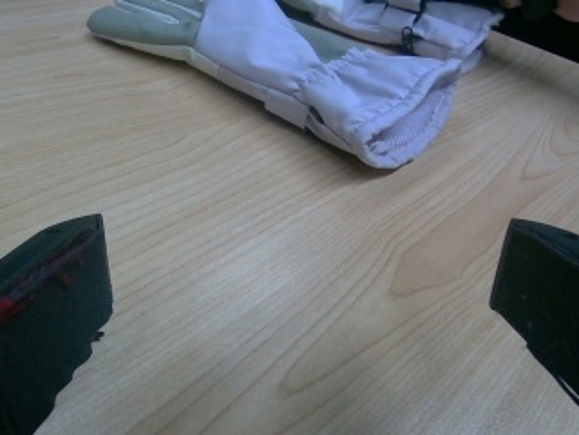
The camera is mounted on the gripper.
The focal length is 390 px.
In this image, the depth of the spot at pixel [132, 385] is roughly 0.114 m.
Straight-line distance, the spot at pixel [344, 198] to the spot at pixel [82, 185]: 0.121 m.
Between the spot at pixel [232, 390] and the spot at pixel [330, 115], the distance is 0.135 m.
